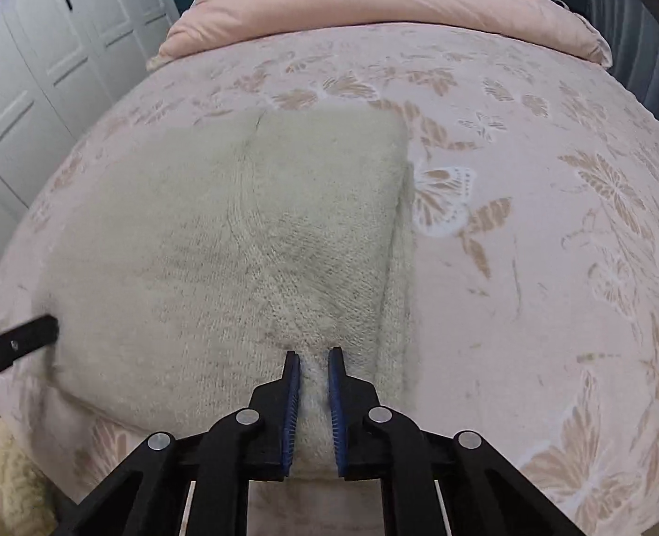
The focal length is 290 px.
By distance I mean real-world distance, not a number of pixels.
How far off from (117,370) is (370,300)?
0.128m

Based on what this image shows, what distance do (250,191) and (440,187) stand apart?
147 mm

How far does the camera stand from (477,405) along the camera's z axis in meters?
0.126

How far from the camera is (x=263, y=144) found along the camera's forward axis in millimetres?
180

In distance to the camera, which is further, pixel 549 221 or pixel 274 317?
pixel 549 221

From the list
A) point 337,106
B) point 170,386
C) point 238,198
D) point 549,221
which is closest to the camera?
point 170,386

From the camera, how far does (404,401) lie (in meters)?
0.134

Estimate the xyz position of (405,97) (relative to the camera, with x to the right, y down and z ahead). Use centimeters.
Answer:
(9.5, -21.1, 30.6)

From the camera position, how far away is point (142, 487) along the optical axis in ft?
0.135

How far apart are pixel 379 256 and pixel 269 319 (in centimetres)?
5.6

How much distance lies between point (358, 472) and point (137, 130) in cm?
55.9

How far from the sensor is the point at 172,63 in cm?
68.4

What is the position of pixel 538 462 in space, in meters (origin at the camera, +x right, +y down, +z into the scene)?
(0.119, 0.104, 0.102)

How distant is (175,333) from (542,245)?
0.244m

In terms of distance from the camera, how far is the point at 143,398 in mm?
104

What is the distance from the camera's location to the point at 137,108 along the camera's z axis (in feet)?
1.532

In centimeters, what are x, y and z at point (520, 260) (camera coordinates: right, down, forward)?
(13.3, -0.8, 17.2)

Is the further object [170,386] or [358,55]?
[358,55]

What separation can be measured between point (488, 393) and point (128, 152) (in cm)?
51.4

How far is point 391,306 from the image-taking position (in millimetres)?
140

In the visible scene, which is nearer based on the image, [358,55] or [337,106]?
[337,106]

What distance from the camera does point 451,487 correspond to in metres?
0.056

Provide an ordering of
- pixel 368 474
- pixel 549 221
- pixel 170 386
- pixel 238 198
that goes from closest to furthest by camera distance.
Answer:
1. pixel 368 474
2. pixel 170 386
3. pixel 238 198
4. pixel 549 221
